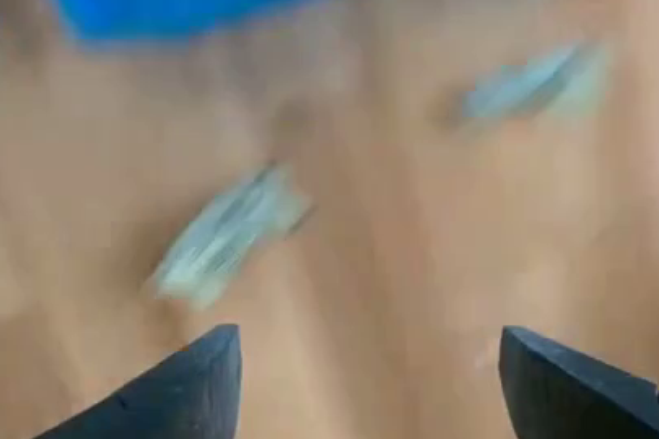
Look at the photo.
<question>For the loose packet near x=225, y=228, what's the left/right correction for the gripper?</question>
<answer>The horizontal offset in the image from the tool tip to the loose packet near x=225, y=228 is 5.0 cm left.</answer>
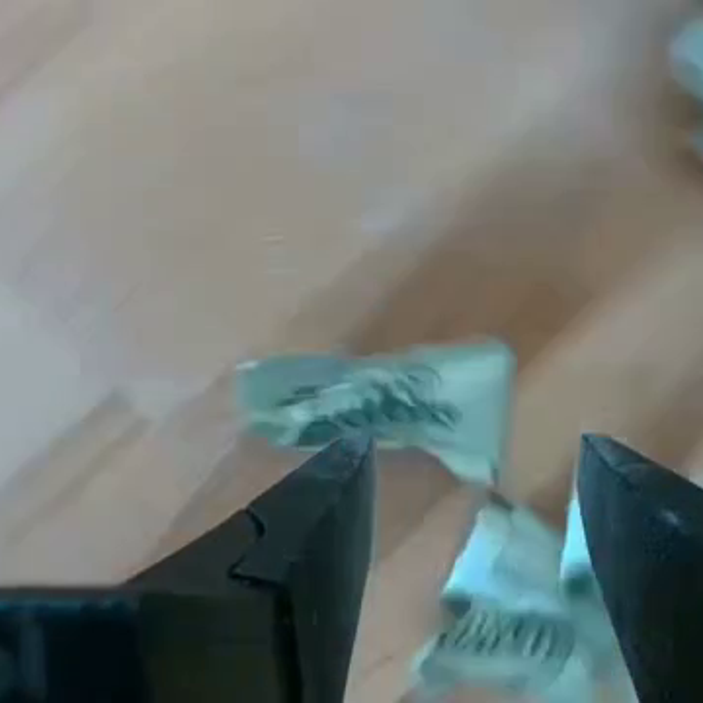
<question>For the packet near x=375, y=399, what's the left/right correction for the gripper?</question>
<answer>The horizontal offset in the image from the tool tip to the packet near x=375, y=399 is 2.1 cm left.</answer>
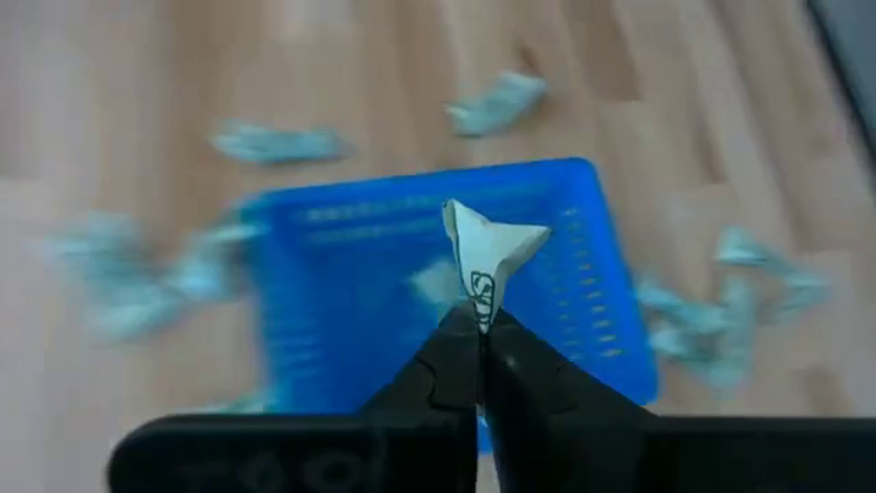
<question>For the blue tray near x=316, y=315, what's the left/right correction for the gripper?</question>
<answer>The horizontal offset in the image from the tool tip to the blue tray near x=316, y=315 is 6.9 cm left.</answer>
